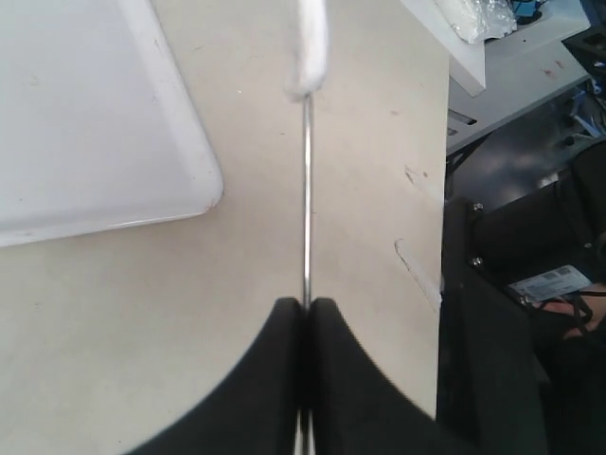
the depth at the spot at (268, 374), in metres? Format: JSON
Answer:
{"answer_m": 0.080}
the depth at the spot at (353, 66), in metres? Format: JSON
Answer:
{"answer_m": 0.518}
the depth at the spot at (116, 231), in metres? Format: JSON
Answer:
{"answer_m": 0.263}
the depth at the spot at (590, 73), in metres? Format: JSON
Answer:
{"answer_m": 1.376}
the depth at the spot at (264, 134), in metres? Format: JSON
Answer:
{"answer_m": 0.376}
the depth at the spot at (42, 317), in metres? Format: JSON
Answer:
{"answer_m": 0.221}
